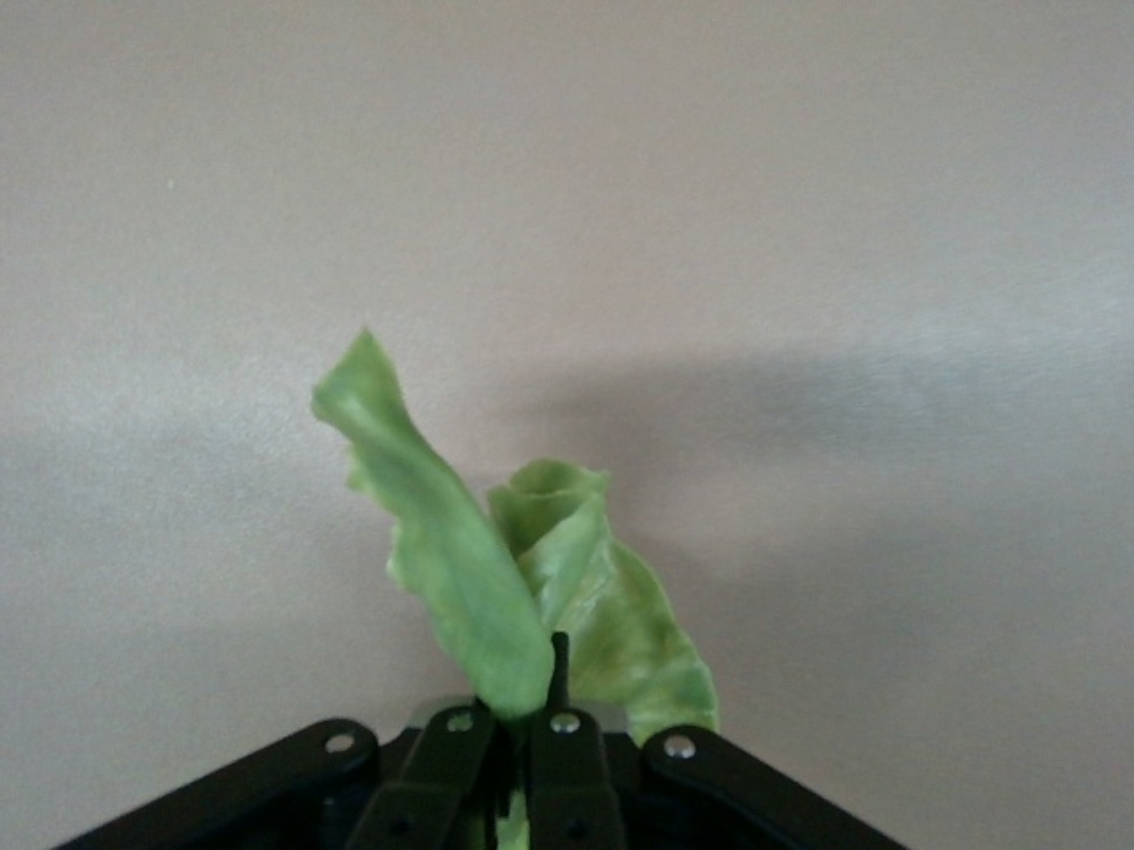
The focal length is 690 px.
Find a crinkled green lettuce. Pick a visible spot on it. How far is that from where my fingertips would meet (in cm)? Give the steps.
Where the fingertips would meet: pixel (529, 692), depth: about 16.4 cm
Crinkled green lettuce: pixel (525, 574), depth: about 13.3 cm
Ahead = object depth - fingertip depth = 13.3 - 16.4 = -3.1 cm
Right of the fingertips: about 0.1 cm
Down from the fingertips: about -3.5 cm
Total distance = sqrt(ahead^2 + right^2 + down^2) = sqrt((-3.1)^2 + 0.1^2 + (-3.5)^2) = 4.7 cm
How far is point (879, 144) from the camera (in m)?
0.200
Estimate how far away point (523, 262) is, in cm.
19.5
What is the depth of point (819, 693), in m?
0.202
